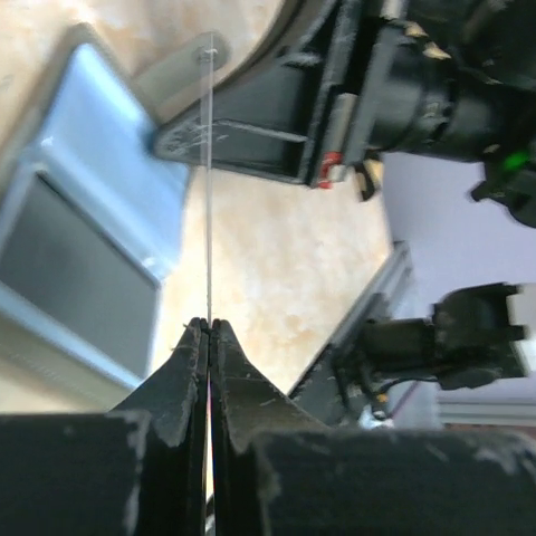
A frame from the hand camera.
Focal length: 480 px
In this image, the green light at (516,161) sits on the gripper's right.
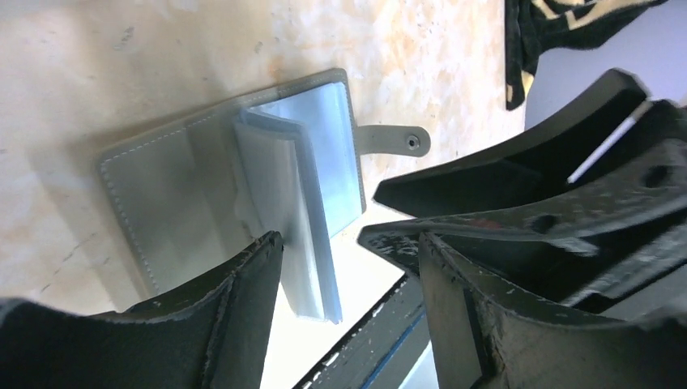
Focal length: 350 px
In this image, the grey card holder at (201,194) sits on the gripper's left.
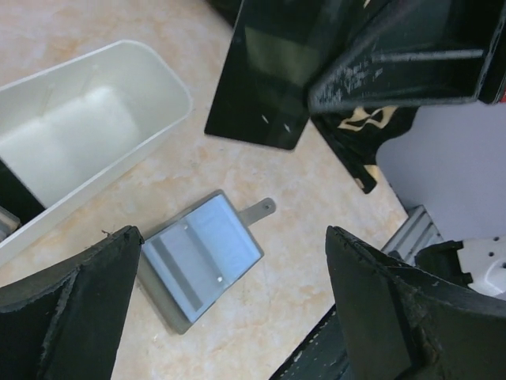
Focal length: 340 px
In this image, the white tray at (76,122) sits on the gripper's left.
